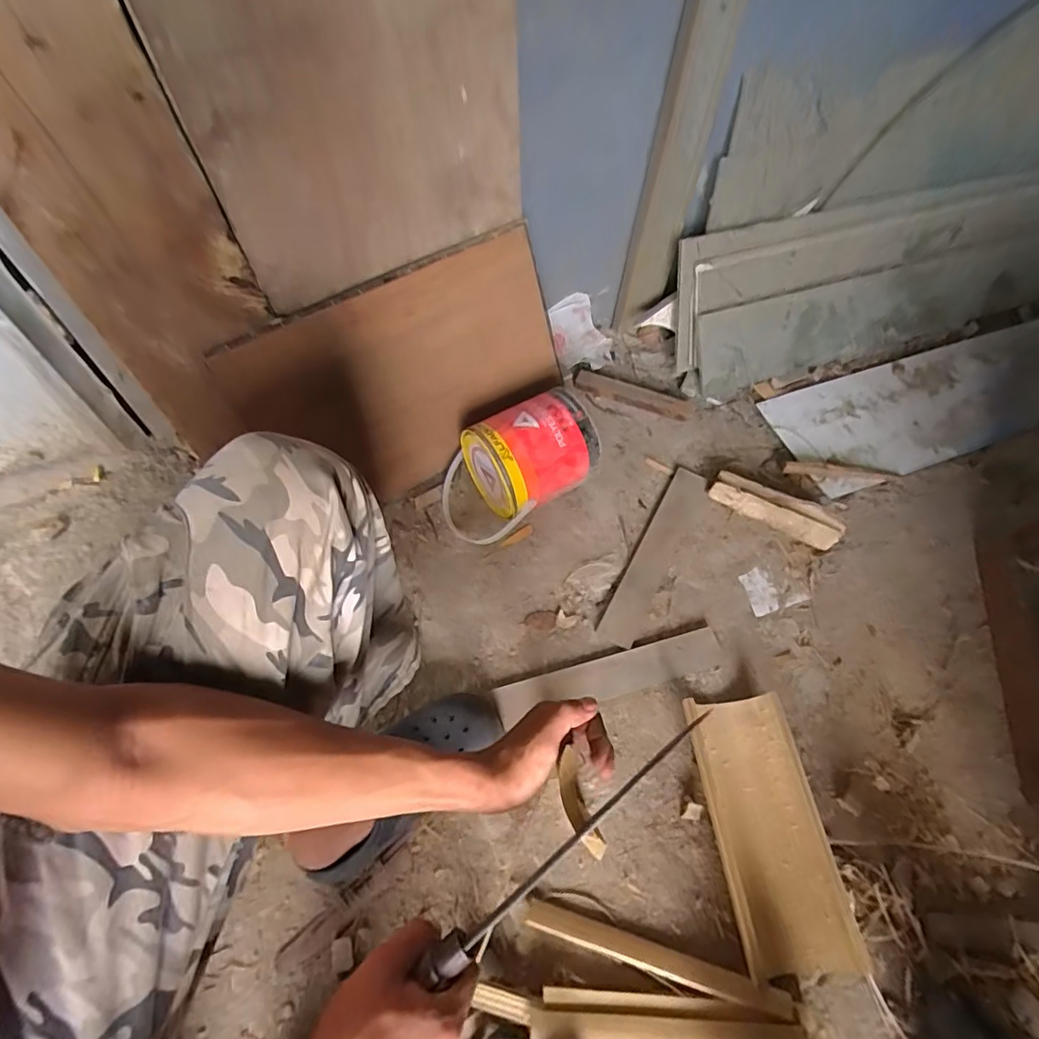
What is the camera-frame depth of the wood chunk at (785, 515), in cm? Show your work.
Edges: (715, 480), (841, 539)
Physical size across the line of sight ≈ 21.7 cm
Size in pixels = √((841 − 715)² + (539 − 480)²) = 139 px
Focal length ≈ 540 px
Depth = focal length × physical size / size in pixels = 540 × 21.7 / 139 = 84.3 cm
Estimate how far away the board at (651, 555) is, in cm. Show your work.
Edges: (695, 473), (611, 644)
Physical size across the line of sight ≈ 29.4 cm
Size in pixels = √((695 − 611)² + (644 − 473)²) = 191 px
Depth = focal length × physical size / size in pixels = 540 × 29.4 / 191 = 83.1 cm
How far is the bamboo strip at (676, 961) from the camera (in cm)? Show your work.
Edges: (525, 910), (794, 1011)
Physical size across the line of sight ≈ 30.4 cm
Size in pixels = √((794 − 525)² + (1011 − 910)²) = 287 px
Depth = focal length × physical size / size in pixels = 540 × 30.4 / 287 = 57.2 cm
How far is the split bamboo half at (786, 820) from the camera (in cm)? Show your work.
Edges: (741, 700), (812, 979)
Physical size across the line of sight ≈ 33.4 cm
Size in pixels = √((812 − 741)² + (979 − 700)²) = 288 px
Depth = focal length × physical size / size in pixels = 540 × 33.4 / 288 = 62.6 cm
